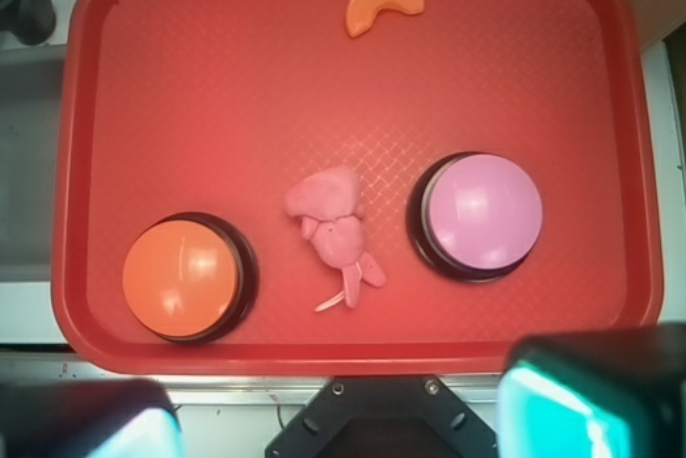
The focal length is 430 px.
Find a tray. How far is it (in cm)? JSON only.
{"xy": [209, 59], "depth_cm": 30.6}
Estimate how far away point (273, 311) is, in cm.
29.4
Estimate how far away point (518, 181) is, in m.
0.27
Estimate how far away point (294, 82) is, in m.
0.31
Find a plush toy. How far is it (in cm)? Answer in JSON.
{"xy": [336, 240], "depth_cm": 26.6}
